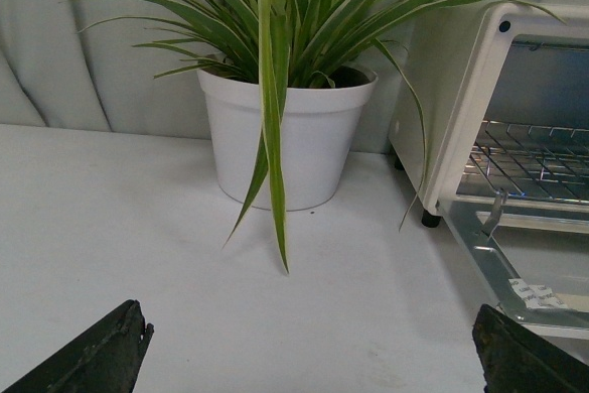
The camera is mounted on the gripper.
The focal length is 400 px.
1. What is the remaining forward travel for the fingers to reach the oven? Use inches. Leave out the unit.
10.1
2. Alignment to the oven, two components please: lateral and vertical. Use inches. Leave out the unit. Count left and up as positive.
[-5.7, 1.2]
